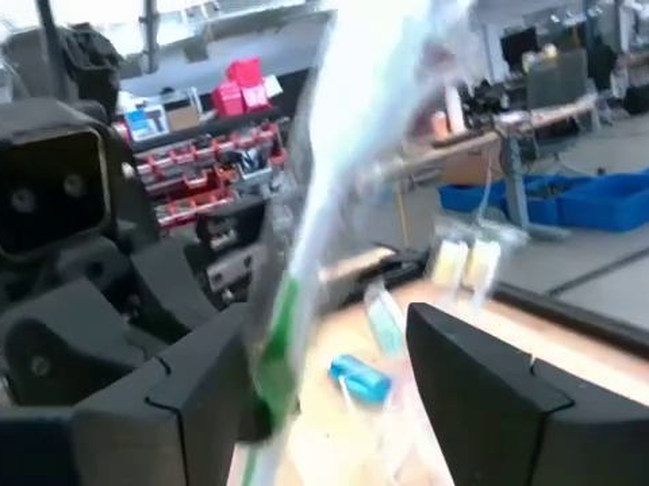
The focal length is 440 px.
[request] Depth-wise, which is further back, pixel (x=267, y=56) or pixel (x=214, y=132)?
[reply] pixel (x=267, y=56)
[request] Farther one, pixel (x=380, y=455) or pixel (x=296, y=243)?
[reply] pixel (x=380, y=455)
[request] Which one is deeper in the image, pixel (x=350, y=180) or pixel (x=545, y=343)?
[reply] pixel (x=545, y=343)
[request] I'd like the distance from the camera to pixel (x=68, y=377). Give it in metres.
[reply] 0.126 m
